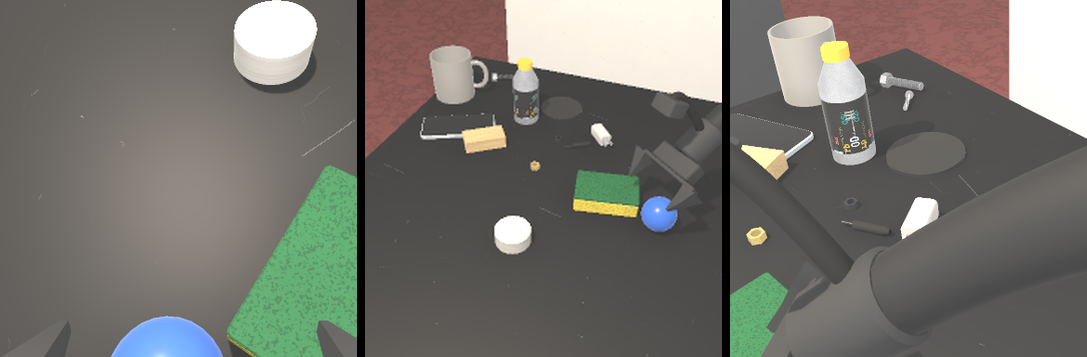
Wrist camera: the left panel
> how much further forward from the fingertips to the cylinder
17.8 cm forward.
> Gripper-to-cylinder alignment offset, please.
Jog 5.6 cm right and 8.8 cm up.
